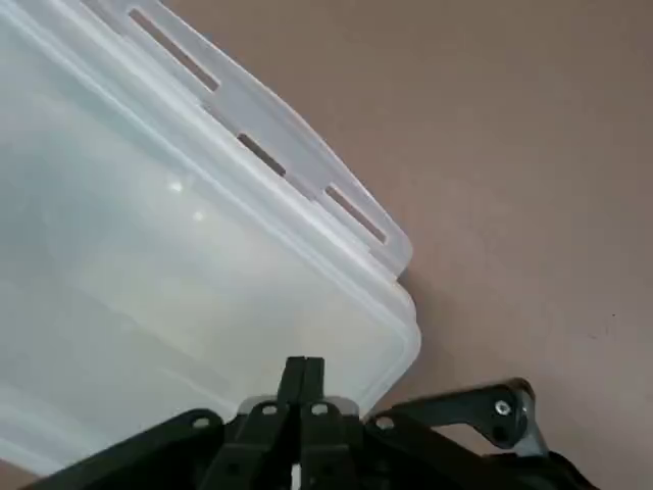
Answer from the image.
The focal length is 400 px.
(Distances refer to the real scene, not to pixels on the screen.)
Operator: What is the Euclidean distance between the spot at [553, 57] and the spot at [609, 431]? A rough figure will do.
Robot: 37 cm
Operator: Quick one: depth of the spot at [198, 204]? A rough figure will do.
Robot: 26 cm
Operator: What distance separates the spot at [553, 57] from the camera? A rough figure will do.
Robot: 29 cm
